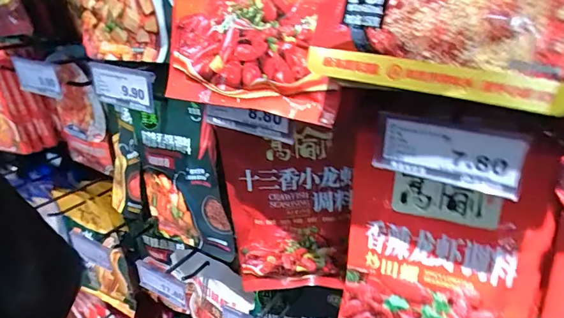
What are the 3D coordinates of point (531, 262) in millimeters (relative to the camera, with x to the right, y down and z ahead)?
(210, 87, 331)

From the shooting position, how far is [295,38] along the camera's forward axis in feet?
1.02

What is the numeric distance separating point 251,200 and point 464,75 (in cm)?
31.0

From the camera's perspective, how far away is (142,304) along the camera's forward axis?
99.8cm

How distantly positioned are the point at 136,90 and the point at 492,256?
0.39m

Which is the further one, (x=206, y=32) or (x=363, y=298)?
(x=363, y=298)

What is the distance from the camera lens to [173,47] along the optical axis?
14.70 inches

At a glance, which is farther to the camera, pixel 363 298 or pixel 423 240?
pixel 363 298

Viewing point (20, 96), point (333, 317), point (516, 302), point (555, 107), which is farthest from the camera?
point (20, 96)

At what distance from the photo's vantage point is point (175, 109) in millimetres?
494

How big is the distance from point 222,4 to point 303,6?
0.07m

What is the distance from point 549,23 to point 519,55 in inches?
0.83

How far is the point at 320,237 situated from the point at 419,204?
6.40 inches

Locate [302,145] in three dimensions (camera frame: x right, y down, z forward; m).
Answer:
(0.023, -0.016, 0.456)

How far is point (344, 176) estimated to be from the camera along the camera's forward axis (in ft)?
1.52

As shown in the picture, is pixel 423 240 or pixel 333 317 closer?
pixel 423 240

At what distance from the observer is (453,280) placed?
365mm

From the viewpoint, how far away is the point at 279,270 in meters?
0.53

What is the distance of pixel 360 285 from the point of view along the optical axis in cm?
41.6

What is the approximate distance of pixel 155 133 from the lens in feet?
1.76

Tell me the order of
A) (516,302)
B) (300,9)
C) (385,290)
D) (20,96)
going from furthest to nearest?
(20,96) → (385,290) → (516,302) → (300,9)

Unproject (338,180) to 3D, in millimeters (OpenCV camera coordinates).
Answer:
(68, 26, 472)

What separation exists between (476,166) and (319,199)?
230 millimetres
